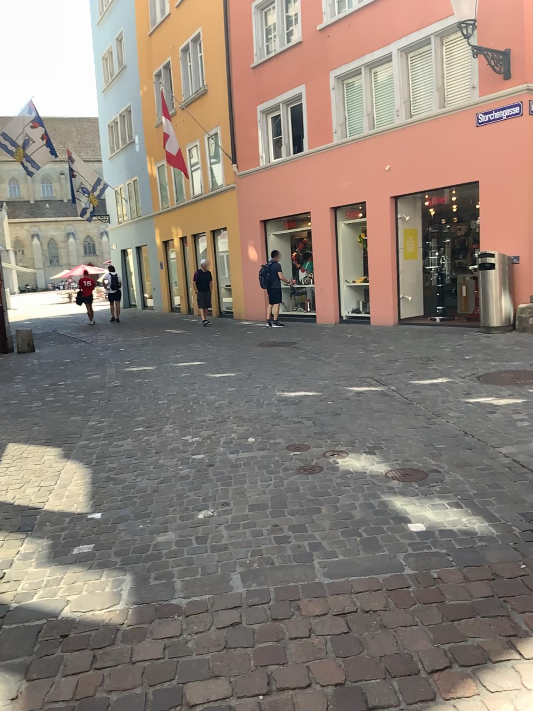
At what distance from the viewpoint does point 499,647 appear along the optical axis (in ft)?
6.40

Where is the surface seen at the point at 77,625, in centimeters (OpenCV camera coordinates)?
(-73, 104, 228)

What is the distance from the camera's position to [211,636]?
212 cm

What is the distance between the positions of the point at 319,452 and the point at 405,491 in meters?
0.91

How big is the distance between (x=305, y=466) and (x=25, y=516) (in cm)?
171

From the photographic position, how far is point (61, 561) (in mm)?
2828

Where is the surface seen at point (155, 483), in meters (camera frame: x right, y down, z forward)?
(-0.71, 0.82, 3.74)

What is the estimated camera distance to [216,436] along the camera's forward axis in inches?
187

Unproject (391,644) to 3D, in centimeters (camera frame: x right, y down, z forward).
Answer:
(42, 98, 199)

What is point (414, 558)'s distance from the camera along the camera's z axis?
2.58 meters

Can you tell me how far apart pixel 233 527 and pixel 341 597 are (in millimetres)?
825

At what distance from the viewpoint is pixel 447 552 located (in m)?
2.61

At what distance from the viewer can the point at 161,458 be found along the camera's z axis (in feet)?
14.0

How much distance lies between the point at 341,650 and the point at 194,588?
72 cm

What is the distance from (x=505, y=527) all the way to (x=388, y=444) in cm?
137

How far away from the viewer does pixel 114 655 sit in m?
2.06

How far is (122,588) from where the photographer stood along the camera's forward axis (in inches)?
98.6
